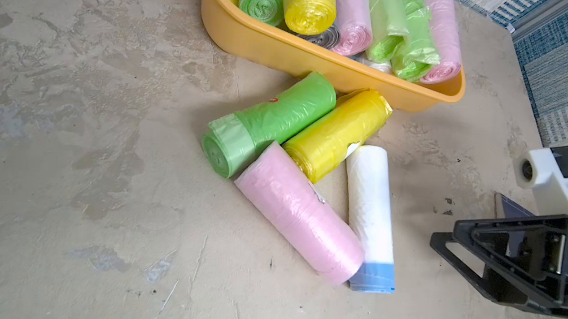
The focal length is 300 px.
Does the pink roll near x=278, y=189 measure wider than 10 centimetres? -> no
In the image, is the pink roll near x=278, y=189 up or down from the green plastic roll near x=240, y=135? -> down
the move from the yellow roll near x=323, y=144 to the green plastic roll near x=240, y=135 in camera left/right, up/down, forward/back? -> left: 7.4 centimetres, up: 0.4 centimetres, back: 3.6 centimetres
